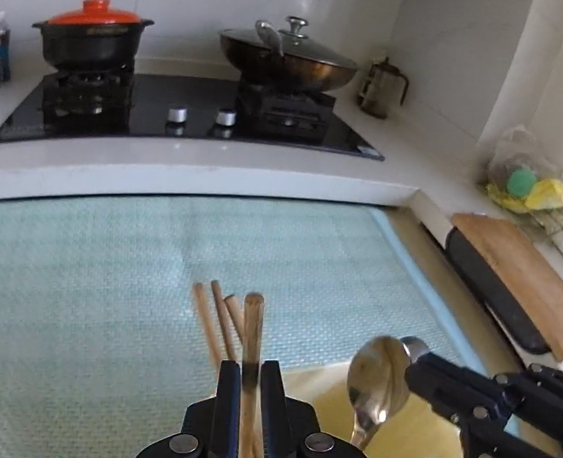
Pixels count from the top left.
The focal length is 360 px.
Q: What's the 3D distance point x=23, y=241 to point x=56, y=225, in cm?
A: About 5.2 cm, straight-line.
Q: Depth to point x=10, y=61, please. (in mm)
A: Estimated at 708 mm.
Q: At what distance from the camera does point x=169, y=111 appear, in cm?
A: Somewhere near 59.0 cm.
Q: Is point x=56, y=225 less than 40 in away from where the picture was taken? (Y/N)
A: Y.
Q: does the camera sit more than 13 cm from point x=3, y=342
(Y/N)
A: Y.
